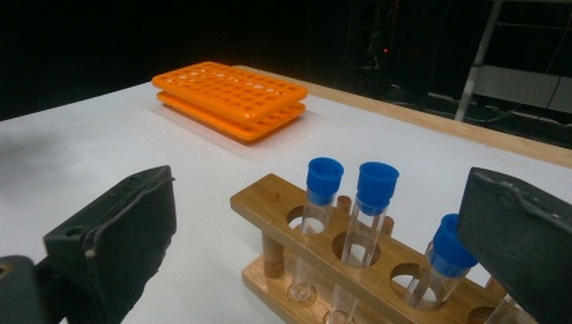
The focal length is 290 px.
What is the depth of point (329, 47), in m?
1.573
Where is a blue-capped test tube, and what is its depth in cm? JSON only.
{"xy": [449, 261], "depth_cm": 10.2}
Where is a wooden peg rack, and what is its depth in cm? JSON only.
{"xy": [269, 201], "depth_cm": 16.8}
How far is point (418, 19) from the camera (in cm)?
170.7
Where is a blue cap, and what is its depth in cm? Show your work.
Pixel: (378, 173)
Edge pixels: (372, 215), (381, 163)
Span in the image = √((381 − 372)² + (215 − 163)²) = 53 px
Physical span ≈ 2.3 cm
Depth = focal length × physical span / span in the image = 290 × 2.3 / 53 = 12.6 cm
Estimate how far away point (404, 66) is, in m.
1.945
